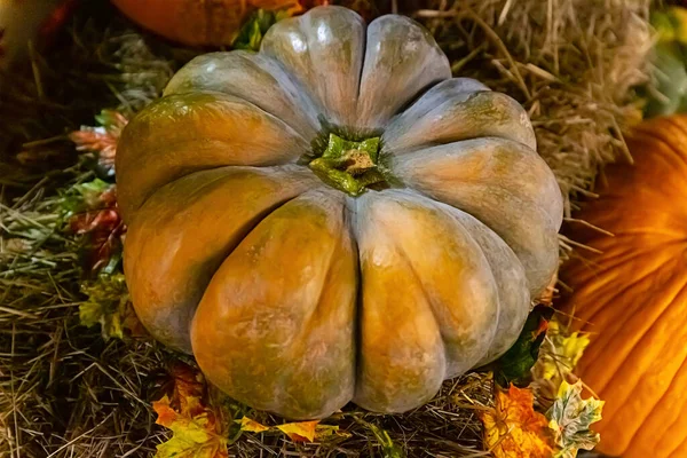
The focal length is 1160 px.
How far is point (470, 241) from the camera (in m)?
0.879
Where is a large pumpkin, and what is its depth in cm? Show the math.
Position in the image: (333, 216)
Edge pixels: (120, 203), (557, 230)
Apparent size = √((557 − 120)² + (230 − 203)²) = 438 px
Physical size ≈ 33.6 cm
Distance from the camera = focal length × physical size ÷ apparent size = 1160 × 33.6 ÷ 438 = 89.0 cm
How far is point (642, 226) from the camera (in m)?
1.228
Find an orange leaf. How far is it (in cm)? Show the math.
Position in the image: (300, 431)
Edge pixels: (277, 428), (315, 432)
Apparent size = √((315 − 277)² + (432 − 428)²) = 38 px
Physical size ≈ 3.0 cm
Distance from the camera = focal length × physical size ÷ apparent size = 1160 × 3.0 ÷ 38 = 91.6 cm
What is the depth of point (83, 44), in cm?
126.1
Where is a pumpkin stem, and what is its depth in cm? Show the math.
Position in the image: (348, 165)
Edge pixels: (309, 164), (376, 165)
Apparent size = √((376 − 309)² + (165 − 164)²) = 67 px
Physical size ≈ 5.2 cm
Distance from the camera = focal length × physical size ÷ apparent size = 1160 × 5.2 ÷ 67 = 90.0 cm
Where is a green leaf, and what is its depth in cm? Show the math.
Position in the image: (522, 350)
Edge pixels: (502, 386), (549, 307)
Apparent size = √((549 − 502)² + (386 − 307)²) = 92 px
Physical size ≈ 8.0 cm
Distance from the camera = focal length × physical size ÷ apparent size = 1160 × 8.0 ÷ 92 = 100.9 cm
